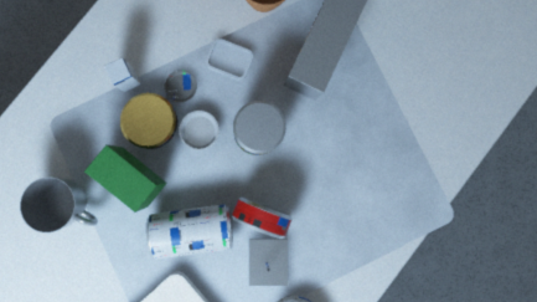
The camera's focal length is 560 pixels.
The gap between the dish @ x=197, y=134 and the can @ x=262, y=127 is 0.022 meters.
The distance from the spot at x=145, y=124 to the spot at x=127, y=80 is 0.075 meters.
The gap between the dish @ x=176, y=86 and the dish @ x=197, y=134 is 0.021 meters.
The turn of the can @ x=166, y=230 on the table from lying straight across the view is 8°.
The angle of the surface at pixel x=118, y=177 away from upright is 90°.
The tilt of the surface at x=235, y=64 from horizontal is 0°.
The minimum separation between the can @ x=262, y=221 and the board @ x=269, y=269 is 0.011 meters.
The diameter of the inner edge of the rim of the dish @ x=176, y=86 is 0.049 meters.
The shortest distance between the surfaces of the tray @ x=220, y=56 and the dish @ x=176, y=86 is 0.027 meters.
